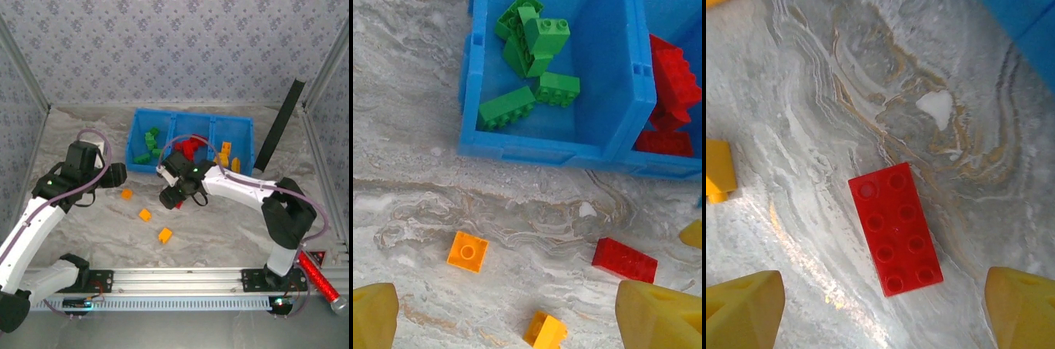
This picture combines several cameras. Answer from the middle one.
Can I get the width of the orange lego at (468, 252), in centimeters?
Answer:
3.3 centimeters
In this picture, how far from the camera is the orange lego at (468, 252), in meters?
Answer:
0.285 meters
